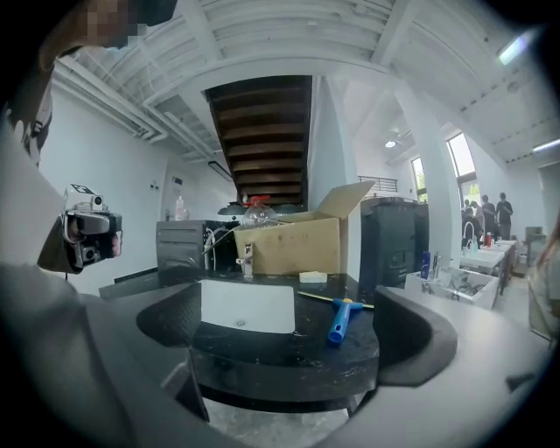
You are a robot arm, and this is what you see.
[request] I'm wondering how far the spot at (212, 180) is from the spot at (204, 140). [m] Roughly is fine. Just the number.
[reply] 1.5
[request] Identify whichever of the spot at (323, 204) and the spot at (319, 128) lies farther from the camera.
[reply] spot at (319, 128)
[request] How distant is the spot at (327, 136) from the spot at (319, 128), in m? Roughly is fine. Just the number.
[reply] 0.4
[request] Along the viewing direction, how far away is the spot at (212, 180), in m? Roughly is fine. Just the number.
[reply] 3.4
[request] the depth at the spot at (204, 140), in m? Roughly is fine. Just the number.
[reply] 2.1
